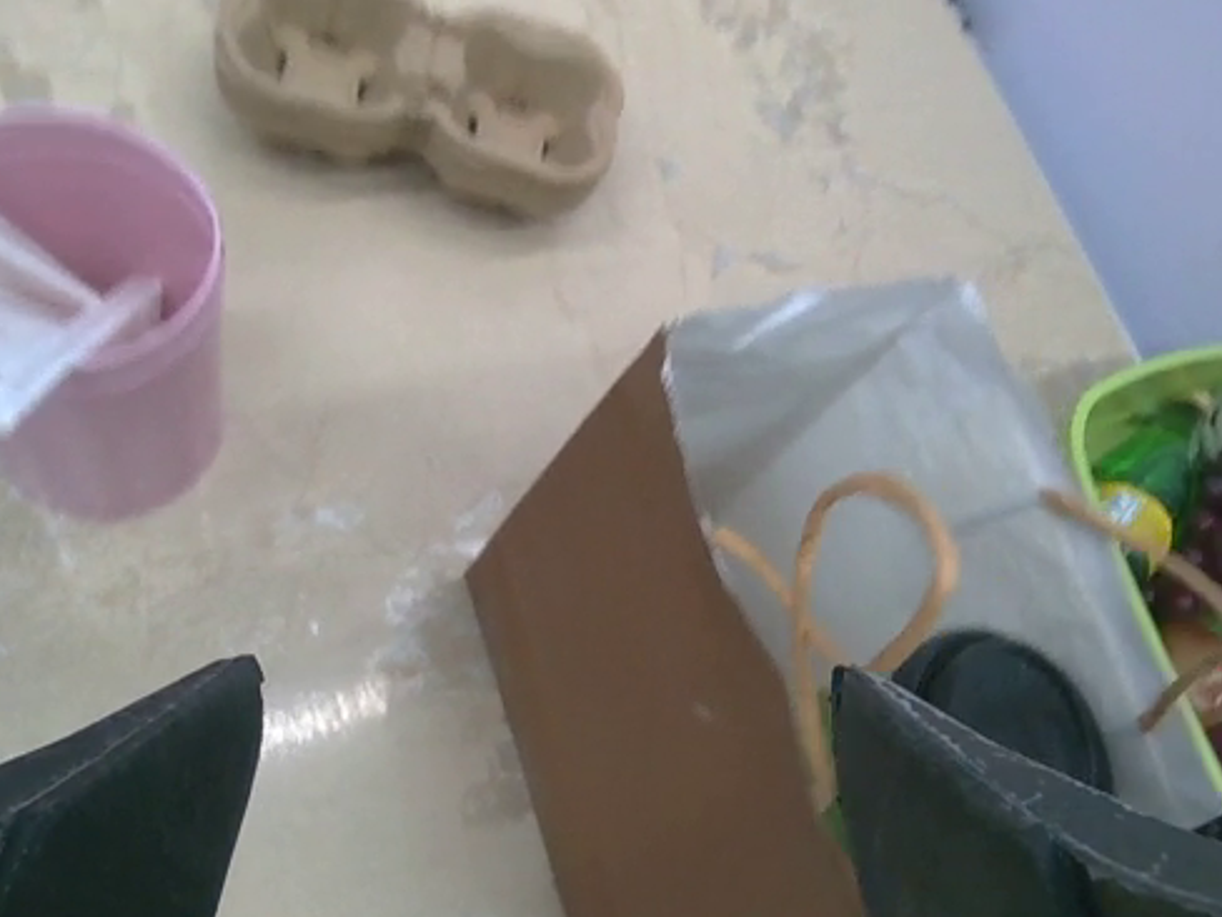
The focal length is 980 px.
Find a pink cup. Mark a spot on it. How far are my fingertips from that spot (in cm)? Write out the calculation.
Where the fingertips would meet: pixel (542, 680), depth ≈ 14.8 cm
Pink cup: pixel (126, 434), depth ≈ 38.1 cm
Forward = object depth - fingertip depth = 38.1 - 14.8 = 23.3 cm
Right of the fingertips ≈ -17.7 cm
Down from the fingertips ≈ -5.8 cm
Total distance = sqrt(forward^2 + right^2 + down^2) = sqrt(23.3^2 + (-17.7)^2 + (-5.8)^2) = 29.8 cm
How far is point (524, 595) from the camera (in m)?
0.43
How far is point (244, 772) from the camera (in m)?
0.14
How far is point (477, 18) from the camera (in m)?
0.54
